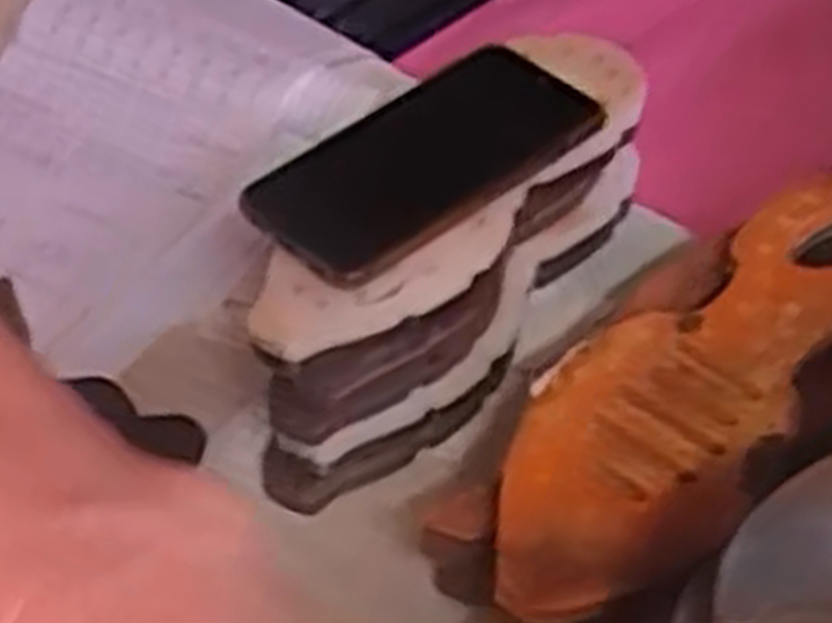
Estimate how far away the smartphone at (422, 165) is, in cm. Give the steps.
Edge pixels: (282, 247), (563, 80)
True span across the line of sight ≈ 14.7 cm
Span in pixels = √((563 − 282)² + (247 − 80)²) = 327 px
Focal length ≈ 1440 px
Distance = focal length × true span ÷ span in pixels = 1440 × 14.7 ÷ 327 = 64.7 cm
